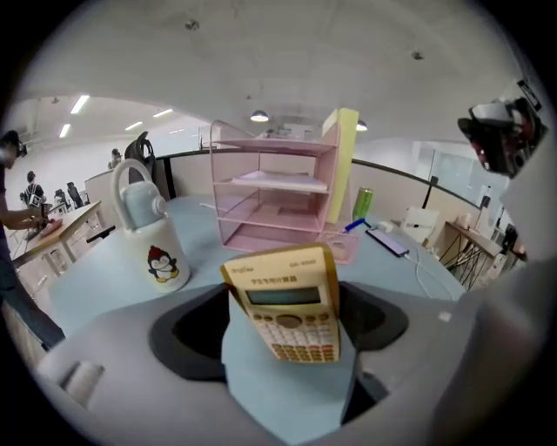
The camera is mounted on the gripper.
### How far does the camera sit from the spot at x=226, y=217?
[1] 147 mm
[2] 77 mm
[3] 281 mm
[3]

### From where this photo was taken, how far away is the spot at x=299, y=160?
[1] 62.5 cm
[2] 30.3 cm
[1]

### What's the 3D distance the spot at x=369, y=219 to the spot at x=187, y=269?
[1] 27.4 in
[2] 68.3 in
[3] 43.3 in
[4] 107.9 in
[1]

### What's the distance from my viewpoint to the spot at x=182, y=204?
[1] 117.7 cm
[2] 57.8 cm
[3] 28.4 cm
[2]

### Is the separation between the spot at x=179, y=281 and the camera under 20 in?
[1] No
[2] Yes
[2]

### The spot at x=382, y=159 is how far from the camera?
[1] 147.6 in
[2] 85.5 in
[1]

